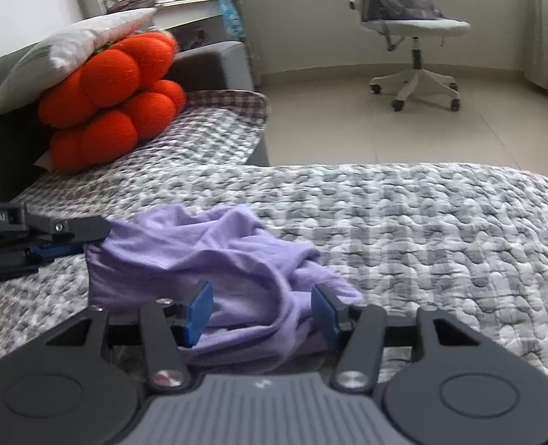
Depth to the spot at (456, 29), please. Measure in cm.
112.5 centimeters

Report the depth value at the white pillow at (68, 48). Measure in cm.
46.6 centimeters

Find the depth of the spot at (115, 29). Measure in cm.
58.1 centimeters

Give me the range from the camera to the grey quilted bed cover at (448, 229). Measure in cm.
26.4 centimeters

